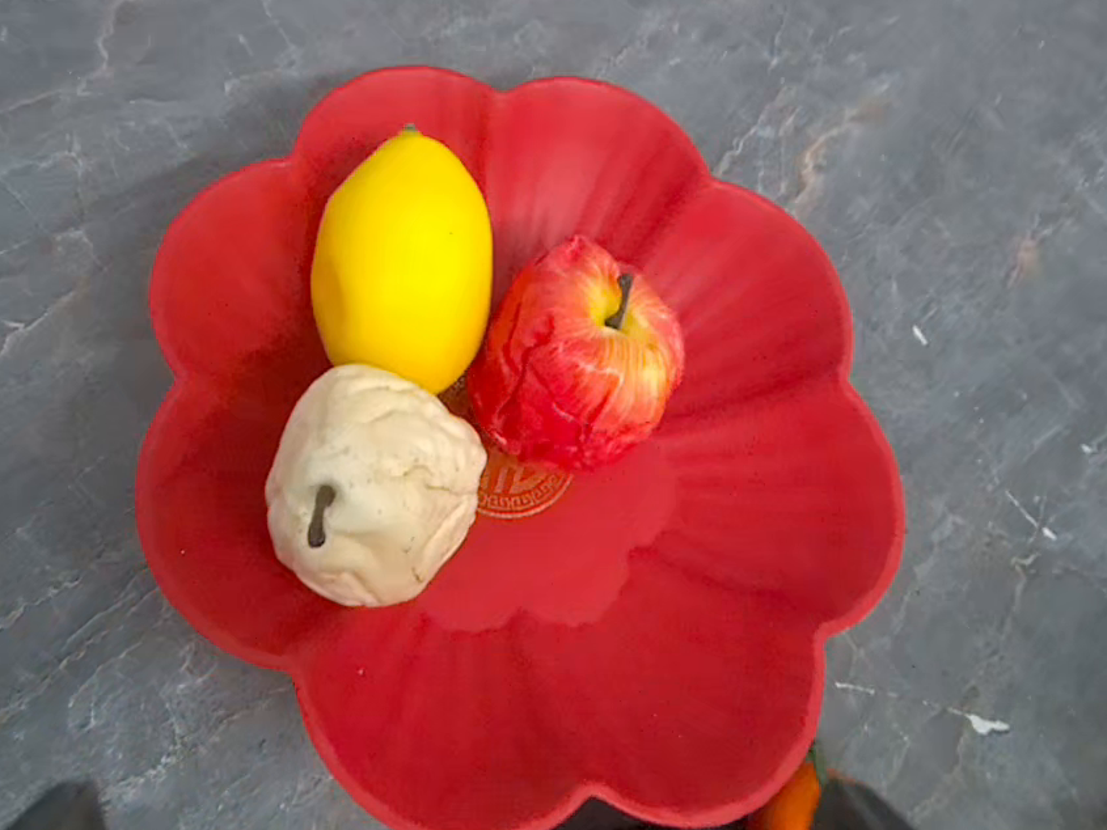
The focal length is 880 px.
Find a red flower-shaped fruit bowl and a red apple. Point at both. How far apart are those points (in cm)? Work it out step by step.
Red flower-shaped fruit bowl: at (605, 659), depth ≈ 29.2 cm
Red apple: at (579, 359), depth ≈ 27.4 cm
Gap in the image plane ≈ 9.5 cm
Depth gap = 29.2 − 27.4 = 1.8 cm
Straight-line distance = √(gap in the image plane² + depth gap²) = √(9.5² + 1.8²) = 9.7 cm
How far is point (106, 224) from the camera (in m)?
0.340
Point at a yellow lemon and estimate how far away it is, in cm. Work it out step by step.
Position in the image: (405, 250)
Edges: (318, 229), (491, 279)
Apparent size = √((491 − 318)² + (279 − 229)²) = 180 px
Physical size ≈ 5.9 cm
Distance = focal length × physical size / apparent size = 880 × 5.9 / 180 = 28.8 cm
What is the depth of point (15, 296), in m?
0.321
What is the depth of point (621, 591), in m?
0.314
